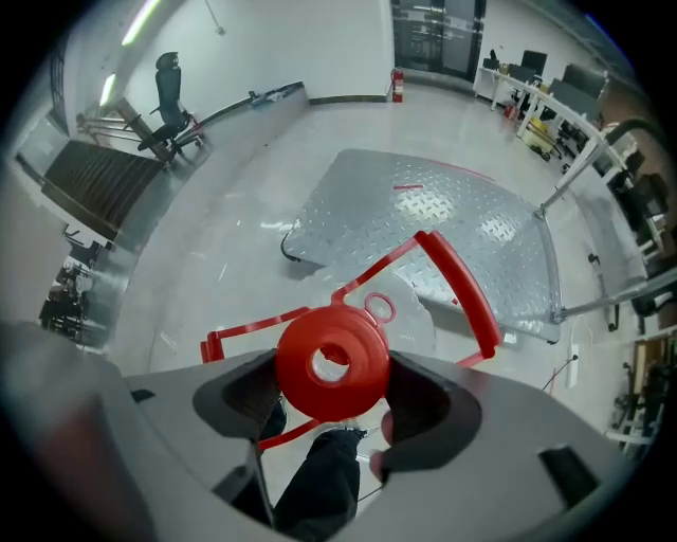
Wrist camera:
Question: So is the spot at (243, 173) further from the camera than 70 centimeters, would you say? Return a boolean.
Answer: true

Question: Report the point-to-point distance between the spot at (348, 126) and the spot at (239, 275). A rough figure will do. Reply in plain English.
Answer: As the crow flies, the spot at (348, 126) to the spot at (239, 275) is 151 centimeters.

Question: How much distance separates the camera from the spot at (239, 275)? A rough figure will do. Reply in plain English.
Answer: From the viewpoint of this photo, the spot at (239, 275) is 73 centimeters away.

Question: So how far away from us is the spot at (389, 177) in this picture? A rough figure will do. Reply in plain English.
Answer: From where the picture was taken, the spot at (389, 177) is about 56 centimeters away.

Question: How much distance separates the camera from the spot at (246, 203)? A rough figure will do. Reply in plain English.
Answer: The distance from the camera to the spot at (246, 203) is 92 centimeters.

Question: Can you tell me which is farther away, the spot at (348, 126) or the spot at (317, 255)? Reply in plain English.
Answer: Of the spot at (348, 126) and the spot at (317, 255), the more remote from the camera is the spot at (348, 126).

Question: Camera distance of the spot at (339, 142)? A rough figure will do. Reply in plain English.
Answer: The spot at (339, 142) sits 103 centimeters from the camera.

